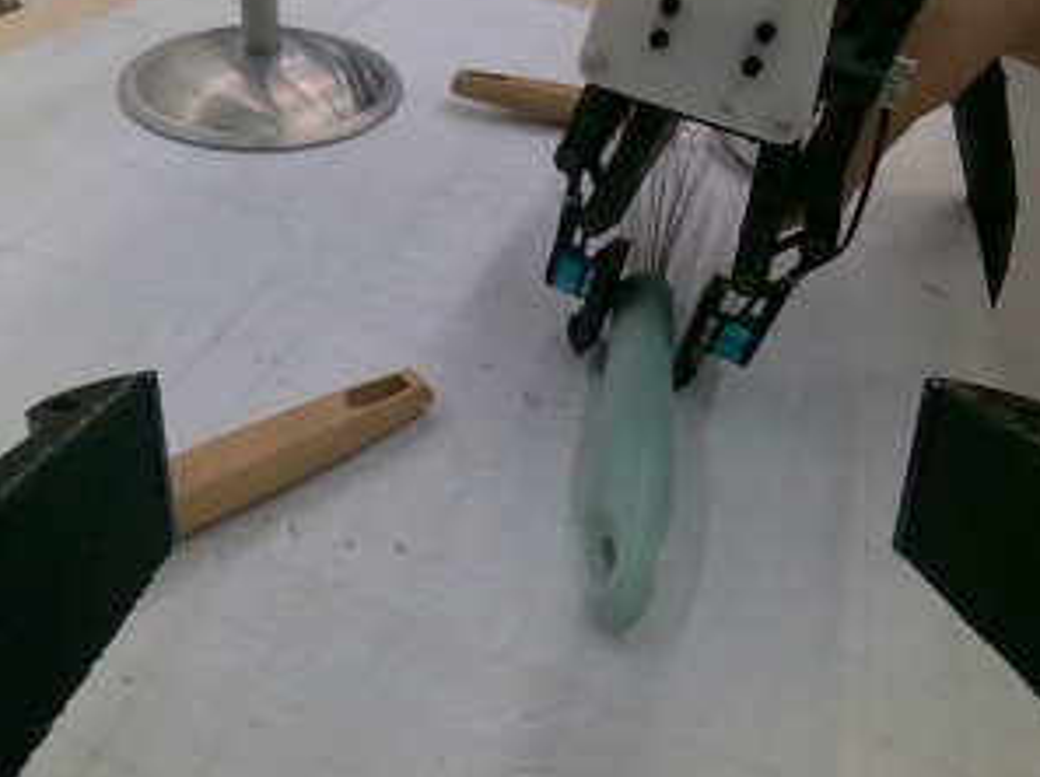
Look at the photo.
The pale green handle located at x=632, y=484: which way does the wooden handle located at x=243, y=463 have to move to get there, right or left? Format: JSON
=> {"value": "right"}
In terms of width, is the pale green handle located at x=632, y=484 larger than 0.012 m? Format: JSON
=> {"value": true}
